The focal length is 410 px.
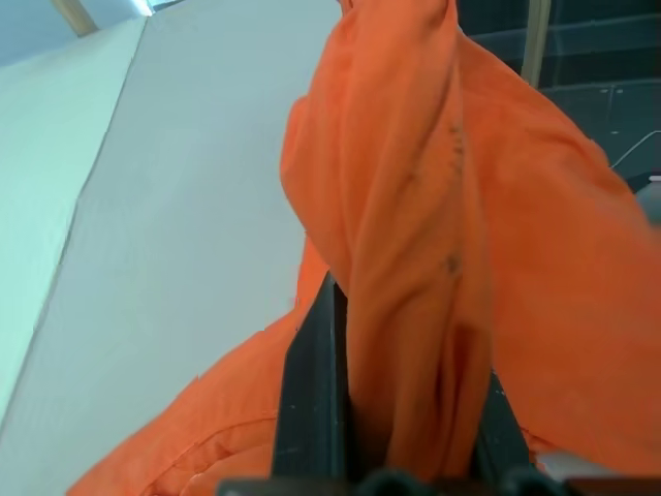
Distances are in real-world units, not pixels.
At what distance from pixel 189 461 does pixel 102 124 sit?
0.469 m

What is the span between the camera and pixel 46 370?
0.278 metres

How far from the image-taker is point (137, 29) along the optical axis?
61.8 centimetres

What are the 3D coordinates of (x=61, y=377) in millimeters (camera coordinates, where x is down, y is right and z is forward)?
(86, -179, 271)

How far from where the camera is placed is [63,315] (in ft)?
0.996

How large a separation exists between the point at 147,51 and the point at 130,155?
0.773 ft

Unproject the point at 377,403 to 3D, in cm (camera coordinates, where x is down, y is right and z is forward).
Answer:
(2.5, 0.8, 6.5)

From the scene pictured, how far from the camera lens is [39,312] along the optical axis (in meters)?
0.314

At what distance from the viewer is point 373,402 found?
0.214ft

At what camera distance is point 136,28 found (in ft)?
2.039

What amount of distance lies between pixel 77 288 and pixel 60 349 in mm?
52

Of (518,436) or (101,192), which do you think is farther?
(101,192)

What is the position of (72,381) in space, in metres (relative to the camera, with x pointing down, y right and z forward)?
(0.087, -0.168, 0.266)

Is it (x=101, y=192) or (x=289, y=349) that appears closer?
(x=289, y=349)

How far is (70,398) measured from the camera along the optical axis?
0.259 meters

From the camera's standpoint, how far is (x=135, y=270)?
0.310m

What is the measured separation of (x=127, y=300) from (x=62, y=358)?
56 millimetres

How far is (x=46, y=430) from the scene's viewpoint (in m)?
0.251

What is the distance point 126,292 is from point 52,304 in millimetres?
69
